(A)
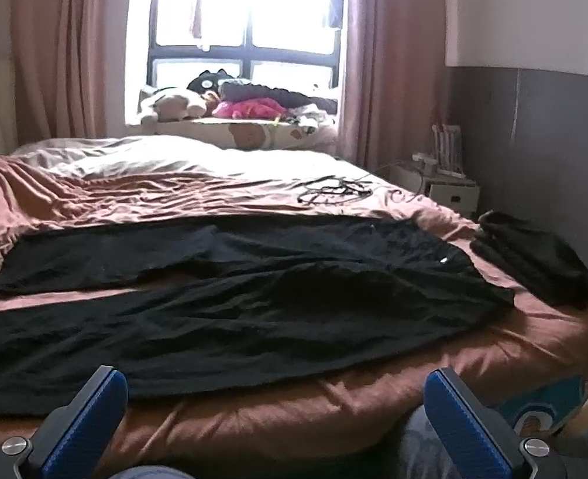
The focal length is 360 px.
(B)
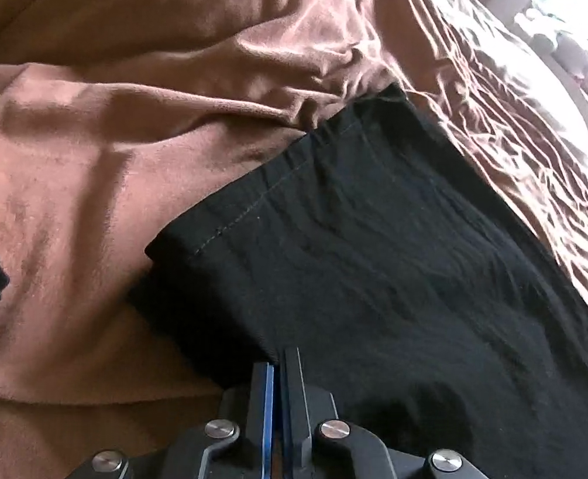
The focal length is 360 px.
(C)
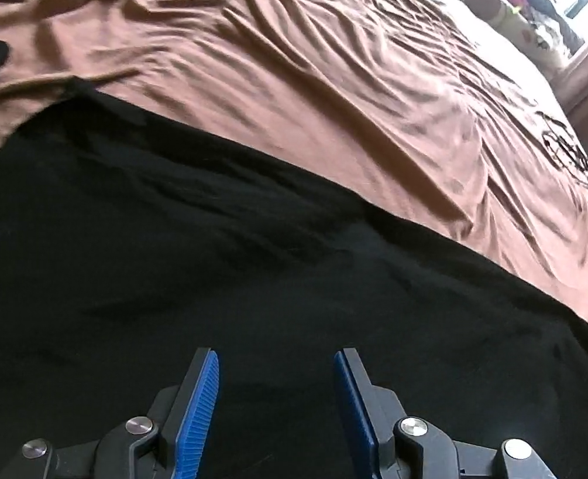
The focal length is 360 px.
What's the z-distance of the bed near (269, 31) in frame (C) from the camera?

approx. 0.36 meters

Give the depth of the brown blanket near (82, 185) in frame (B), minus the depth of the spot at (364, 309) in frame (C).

-0.06 meters

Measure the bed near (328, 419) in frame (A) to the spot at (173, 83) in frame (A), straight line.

approx. 2.67 meters

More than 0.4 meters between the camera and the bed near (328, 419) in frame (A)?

no

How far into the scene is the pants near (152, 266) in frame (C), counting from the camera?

approx. 0.17 meters

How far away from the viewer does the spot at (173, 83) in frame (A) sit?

approx. 2.40 meters

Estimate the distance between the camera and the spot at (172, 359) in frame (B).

approx. 0.13 meters

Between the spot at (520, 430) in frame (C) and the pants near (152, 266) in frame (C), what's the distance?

approx. 0.29 meters

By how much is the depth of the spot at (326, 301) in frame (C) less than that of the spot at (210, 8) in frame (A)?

2.00 meters

